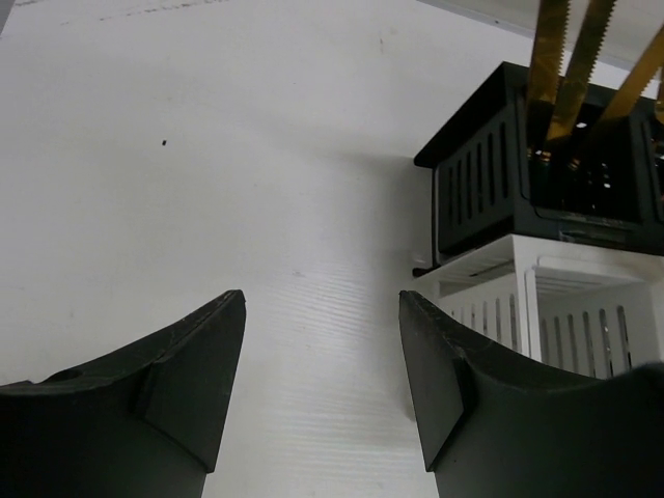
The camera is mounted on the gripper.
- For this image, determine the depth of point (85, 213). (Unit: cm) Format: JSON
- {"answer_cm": 28.5}
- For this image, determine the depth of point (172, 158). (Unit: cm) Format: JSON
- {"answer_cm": 30.9}
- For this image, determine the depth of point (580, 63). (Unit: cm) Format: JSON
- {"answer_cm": 22.4}
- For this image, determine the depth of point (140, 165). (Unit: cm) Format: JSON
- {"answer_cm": 30.2}
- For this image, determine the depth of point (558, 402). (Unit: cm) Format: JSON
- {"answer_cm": 4.5}
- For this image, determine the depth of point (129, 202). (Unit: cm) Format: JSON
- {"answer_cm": 29.4}
